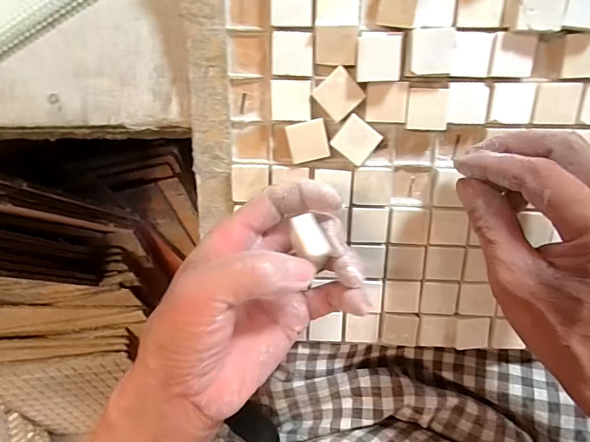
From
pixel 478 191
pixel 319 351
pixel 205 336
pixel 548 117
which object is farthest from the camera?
pixel 319 351

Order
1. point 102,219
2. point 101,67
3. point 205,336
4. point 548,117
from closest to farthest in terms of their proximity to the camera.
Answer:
point 205,336 → point 548,117 → point 101,67 → point 102,219

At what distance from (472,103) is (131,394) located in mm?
259

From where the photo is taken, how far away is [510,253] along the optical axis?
0.672 feet

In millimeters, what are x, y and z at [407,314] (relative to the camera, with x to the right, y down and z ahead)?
(86, 71, 305)

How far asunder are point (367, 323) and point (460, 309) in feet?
0.23

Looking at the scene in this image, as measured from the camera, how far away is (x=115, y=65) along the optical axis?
0.926 ft

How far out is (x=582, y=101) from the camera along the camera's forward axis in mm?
248

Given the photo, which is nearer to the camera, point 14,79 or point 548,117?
point 548,117

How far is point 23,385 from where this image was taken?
800 mm

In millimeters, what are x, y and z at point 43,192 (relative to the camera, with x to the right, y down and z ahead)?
(-293, -33, 473)

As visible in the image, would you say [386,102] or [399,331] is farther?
[399,331]

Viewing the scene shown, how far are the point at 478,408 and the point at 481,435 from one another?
19 mm

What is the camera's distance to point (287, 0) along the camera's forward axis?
0.793 ft

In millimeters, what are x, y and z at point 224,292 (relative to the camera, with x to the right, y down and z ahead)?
(-32, 33, 186)

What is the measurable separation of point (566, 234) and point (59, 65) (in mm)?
328

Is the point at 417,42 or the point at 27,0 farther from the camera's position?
the point at 27,0

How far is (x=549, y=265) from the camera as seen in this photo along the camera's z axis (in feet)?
0.63

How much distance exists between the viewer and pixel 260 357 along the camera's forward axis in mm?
222

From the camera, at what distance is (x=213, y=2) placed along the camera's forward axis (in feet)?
0.82

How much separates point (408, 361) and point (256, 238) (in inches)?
8.23

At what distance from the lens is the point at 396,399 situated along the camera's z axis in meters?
0.31

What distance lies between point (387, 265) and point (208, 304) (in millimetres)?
153
